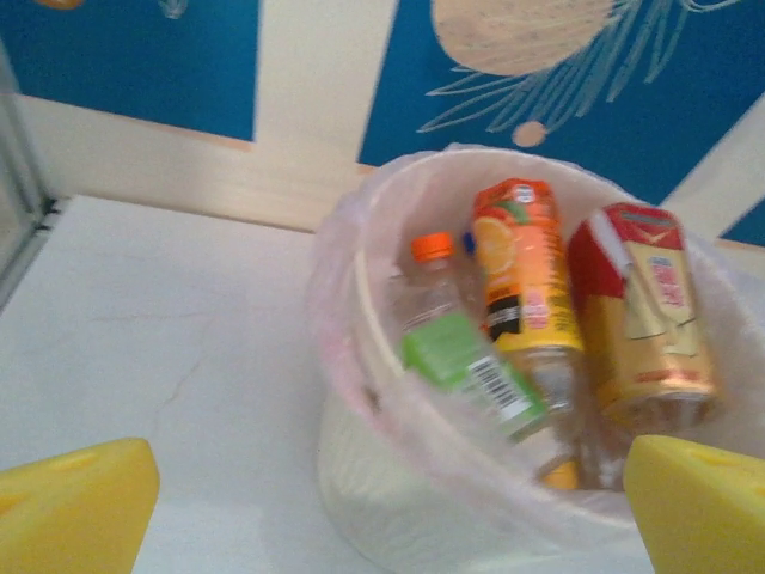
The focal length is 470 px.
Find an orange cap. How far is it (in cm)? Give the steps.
Pixel: (434, 245)
Edges: (411, 251), (452, 242)
Apparent span = √((452 - 411)² + (251 - 242)²) = 42 px
Physical span ≈ 3.0 cm
Depth = focal length · physical span / apparent span = 470 · 3.0 / 42 = 33.6 cm
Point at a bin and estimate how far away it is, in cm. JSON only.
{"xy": [423, 501], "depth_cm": 26.6}
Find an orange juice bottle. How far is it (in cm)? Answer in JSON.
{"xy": [516, 224], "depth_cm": 31.4}
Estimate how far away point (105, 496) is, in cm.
7.9
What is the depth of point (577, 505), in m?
0.189
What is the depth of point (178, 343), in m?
0.512
